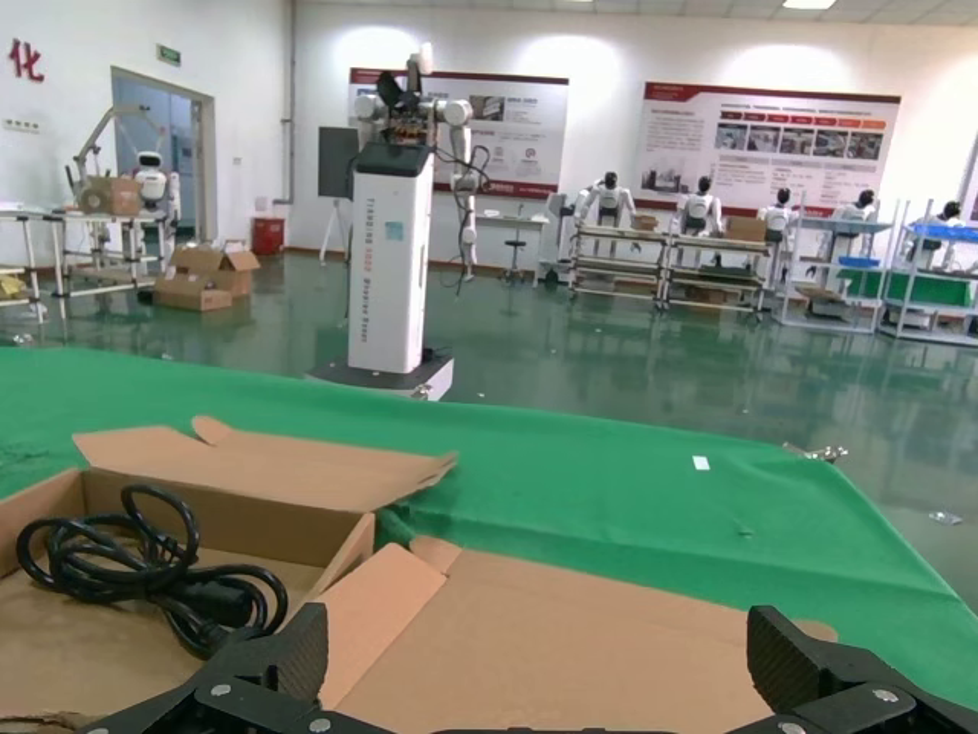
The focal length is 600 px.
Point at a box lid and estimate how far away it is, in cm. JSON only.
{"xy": [239, 462], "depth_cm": 59.6}
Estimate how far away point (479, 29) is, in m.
6.401
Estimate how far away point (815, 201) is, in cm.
631.0
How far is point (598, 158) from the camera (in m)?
6.529
